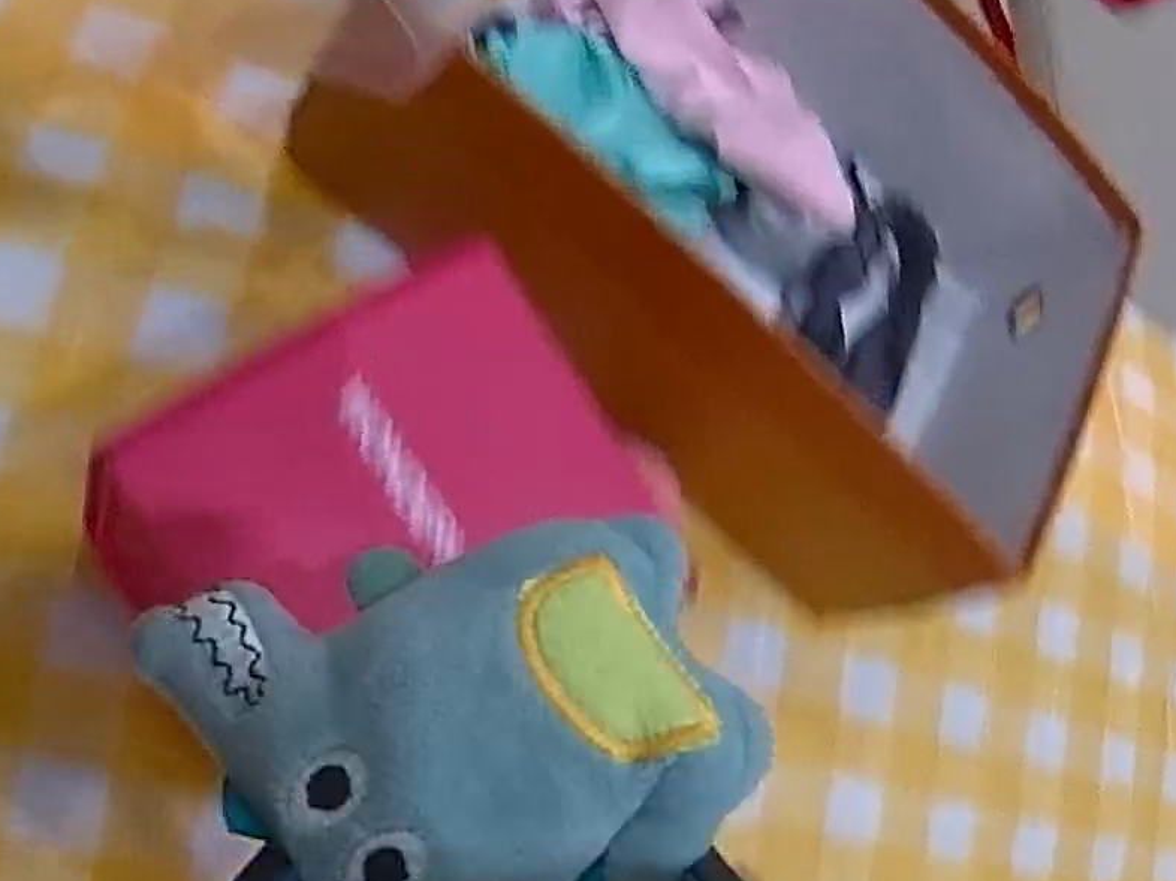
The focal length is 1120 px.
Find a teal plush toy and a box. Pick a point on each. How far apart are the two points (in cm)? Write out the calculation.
Teal plush toy: at (500, 760), depth ≈ 13.0 cm
Box: at (867, 510), depth ≈ 37.6 cm
Offset in the image plane ≈ 13.9 cm
Depth offset = 37.6 - 13.0 = 24.6 cm
Straight-line distance = sqrt(offset in the image plane^2 + depth offset^2) = sqrt(13.9^2 + 24.6^2) = 28.3 cm
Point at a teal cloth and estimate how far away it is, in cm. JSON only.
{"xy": [567, 72], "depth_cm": 40.7}
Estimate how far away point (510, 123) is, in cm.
31.4
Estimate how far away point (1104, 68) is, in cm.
62.0
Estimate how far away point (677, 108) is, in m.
0.415
